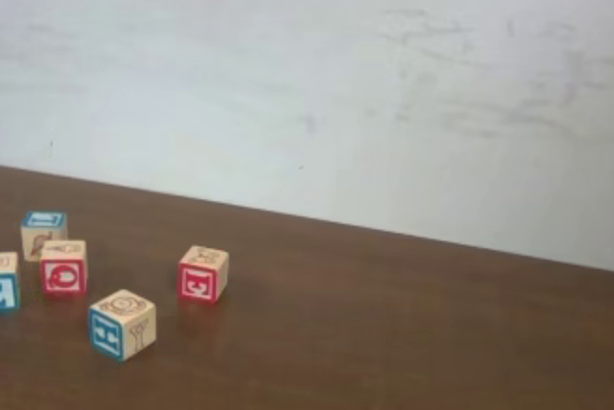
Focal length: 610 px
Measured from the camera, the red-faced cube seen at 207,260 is 46.4 cm away.
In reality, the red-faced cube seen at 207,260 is 3.7 cm wide.
